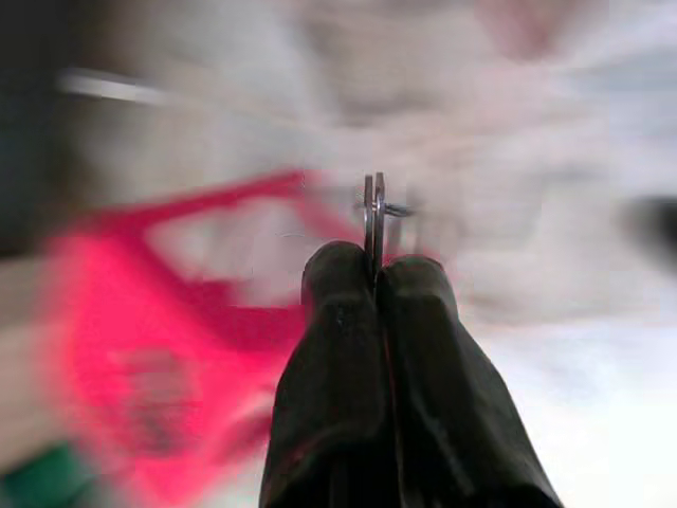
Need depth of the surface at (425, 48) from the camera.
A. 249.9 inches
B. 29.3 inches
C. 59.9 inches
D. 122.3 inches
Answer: B
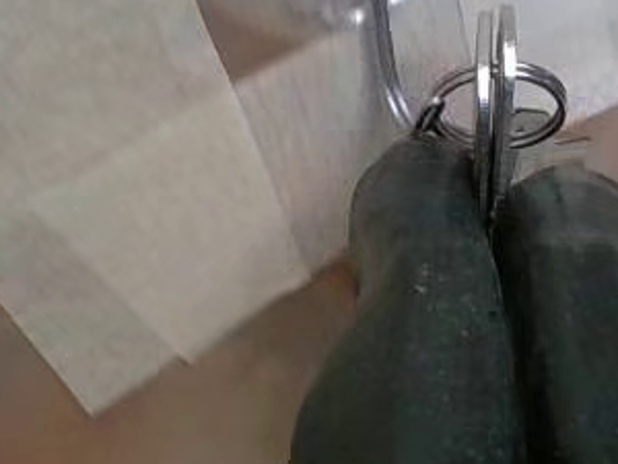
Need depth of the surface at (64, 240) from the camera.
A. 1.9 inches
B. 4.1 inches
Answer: B
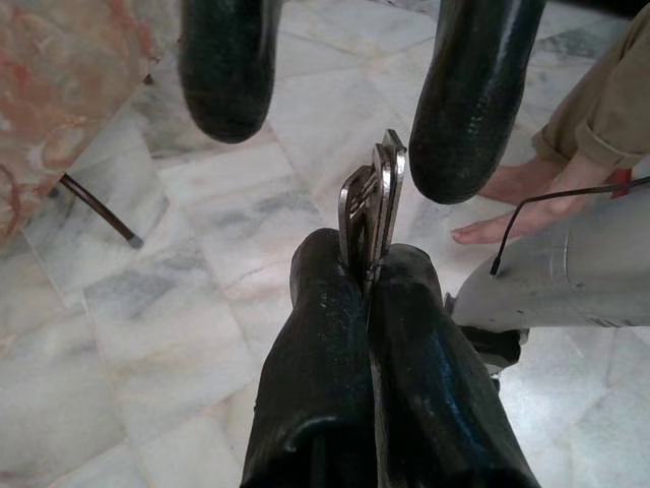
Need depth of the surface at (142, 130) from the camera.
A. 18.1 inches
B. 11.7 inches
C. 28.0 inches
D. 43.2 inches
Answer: D
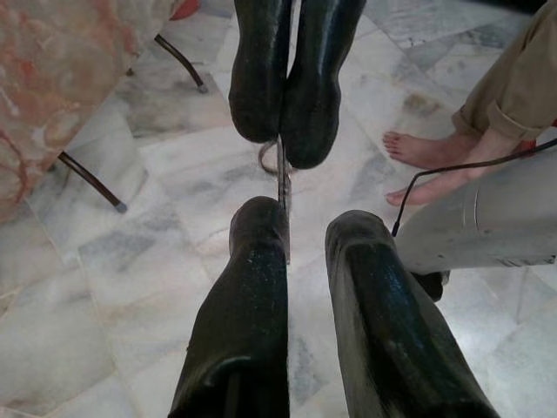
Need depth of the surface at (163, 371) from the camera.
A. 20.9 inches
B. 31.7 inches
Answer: B
